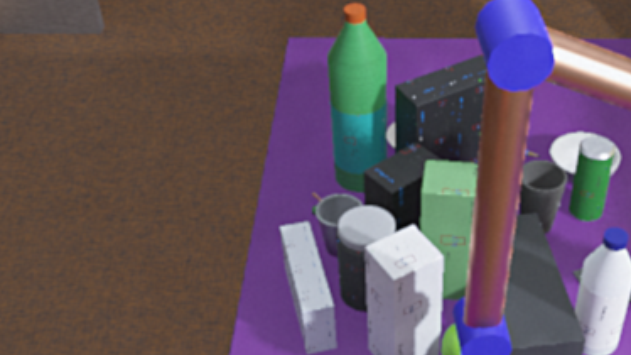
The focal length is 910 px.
Going straight from the cup at (540, 198) to the box at (539, 306) covers 0.2 metres.
The range from the camera to the bottle at (356, 100) is 1.4 metres.
In camera coordinates, the can at (591, 178) has a depth of 1.3 metres.
Checking the point at (571, 176) against the box at (539, 306), the one with less depth is the box at (539, 306).
From where the picture was taken, the cup at (540, 198) is about 1.3 metres away.
Checking the point at (358, 137) against the point at (183, 198), the farther from the camera turns out to be the point at (183, 198).
Measured from the camera, the point at (549, 202) is 1.3 metres away.
